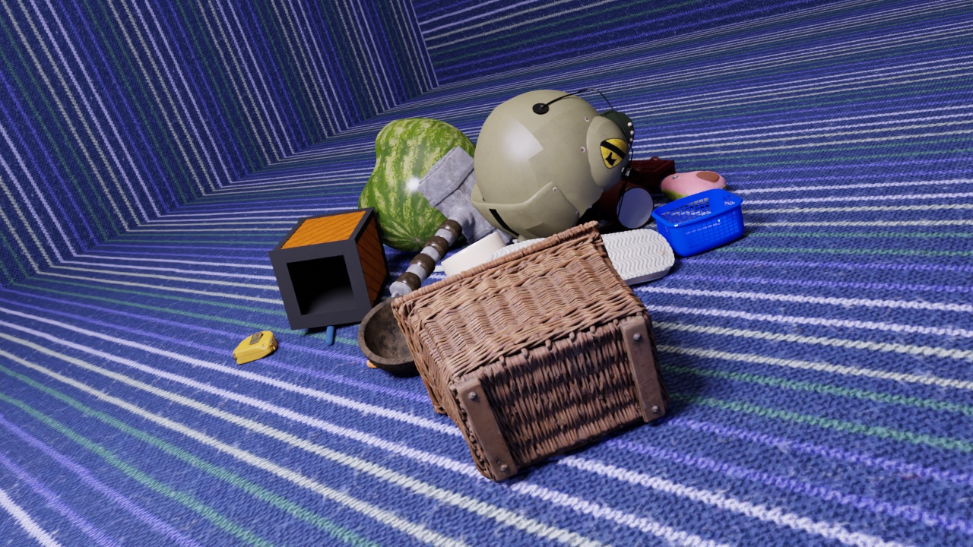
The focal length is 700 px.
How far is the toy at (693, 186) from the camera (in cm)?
116.0
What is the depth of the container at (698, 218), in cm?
101.2
